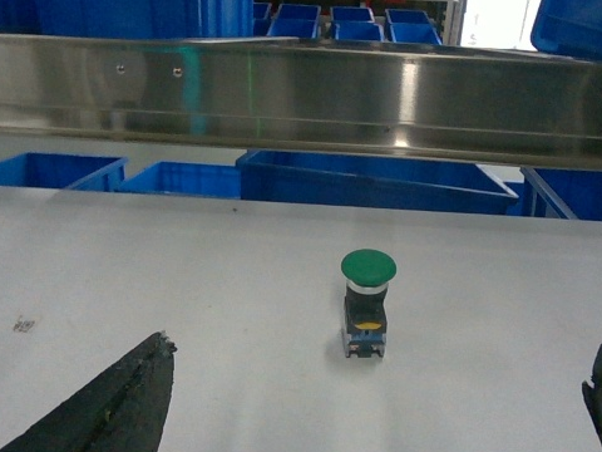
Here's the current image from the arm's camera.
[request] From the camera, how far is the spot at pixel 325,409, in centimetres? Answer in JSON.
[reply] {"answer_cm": 33.0}
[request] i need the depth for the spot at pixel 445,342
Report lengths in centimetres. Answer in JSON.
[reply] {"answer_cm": 38.3}
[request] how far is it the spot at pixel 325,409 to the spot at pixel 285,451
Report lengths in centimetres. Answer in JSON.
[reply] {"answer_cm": 3.9}
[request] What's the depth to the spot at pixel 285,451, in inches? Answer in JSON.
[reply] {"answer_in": 12.0}
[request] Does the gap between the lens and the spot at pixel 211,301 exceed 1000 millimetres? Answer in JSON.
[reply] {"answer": false}
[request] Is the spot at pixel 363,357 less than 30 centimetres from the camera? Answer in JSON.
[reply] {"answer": false}
